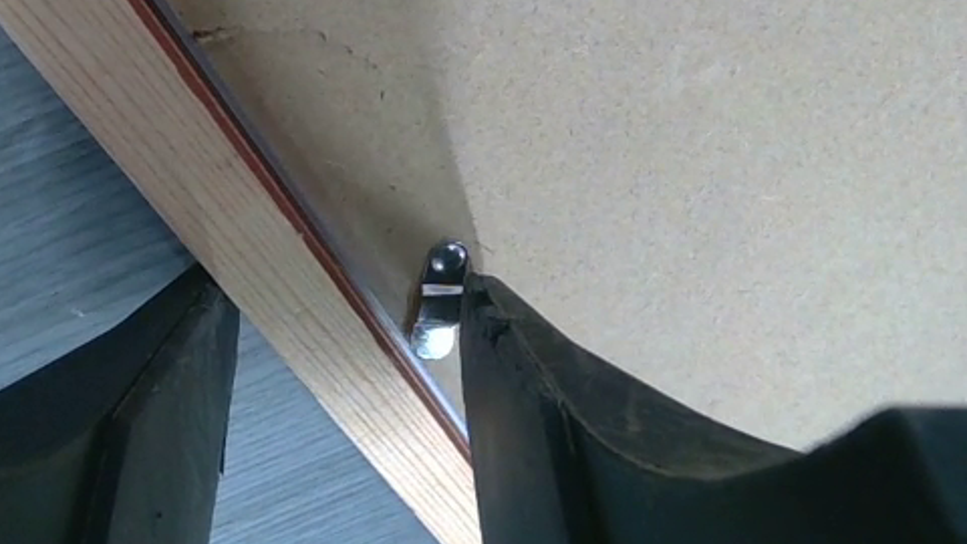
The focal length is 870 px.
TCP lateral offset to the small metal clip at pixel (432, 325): 0.7 inches to the right
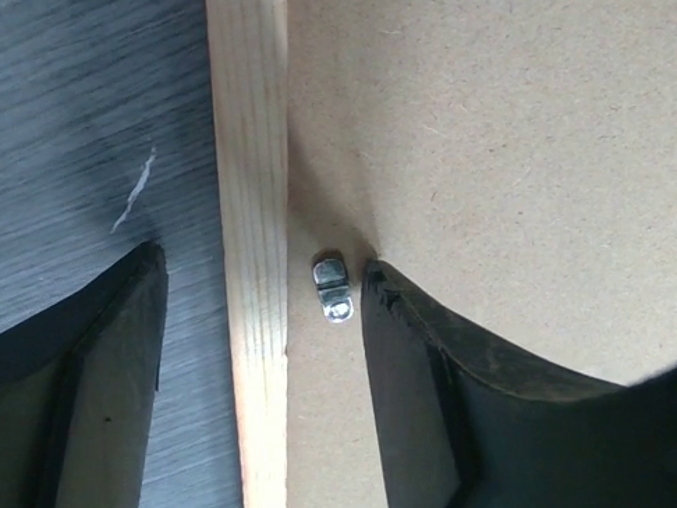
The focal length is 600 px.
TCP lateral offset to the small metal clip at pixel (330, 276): 0.7 inches to the right
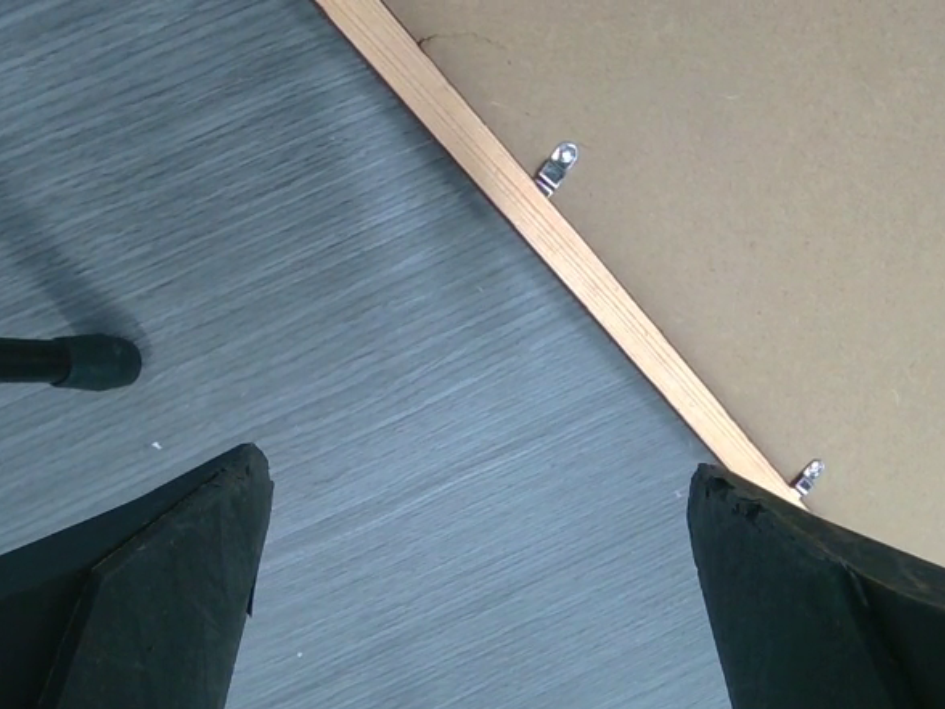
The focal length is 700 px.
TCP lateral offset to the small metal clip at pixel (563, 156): 1.1 inches to the right
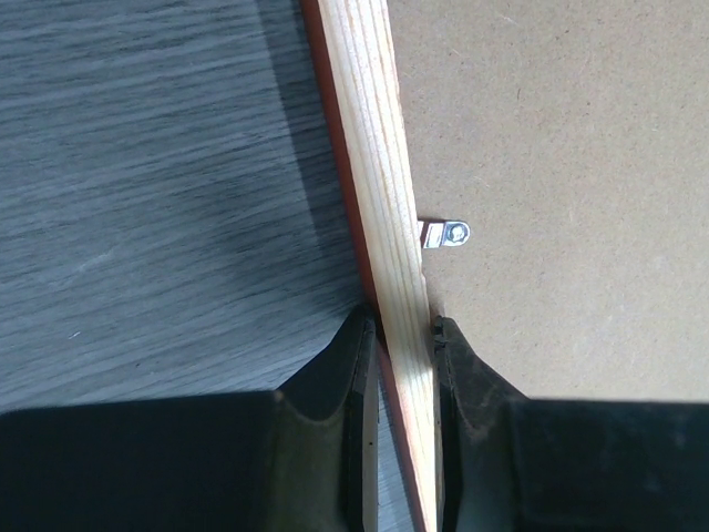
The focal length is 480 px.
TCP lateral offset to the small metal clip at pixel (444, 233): 0.4 inches to the right
